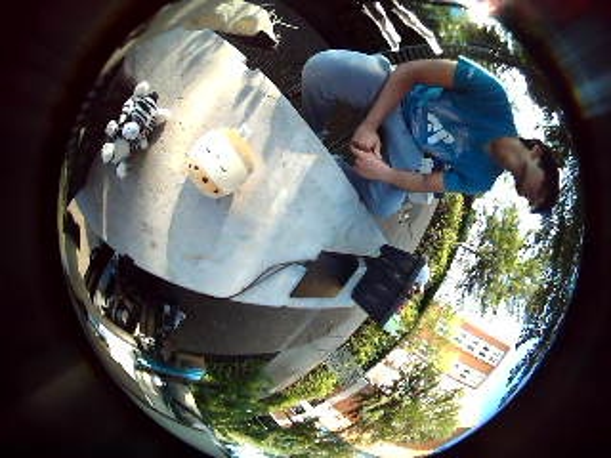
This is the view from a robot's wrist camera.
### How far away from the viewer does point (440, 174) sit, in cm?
About 47.7 centimeters

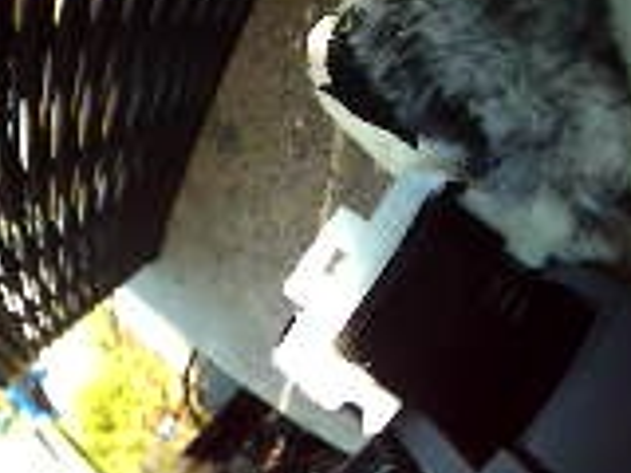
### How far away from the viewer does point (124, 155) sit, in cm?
About 9.3 centimeters

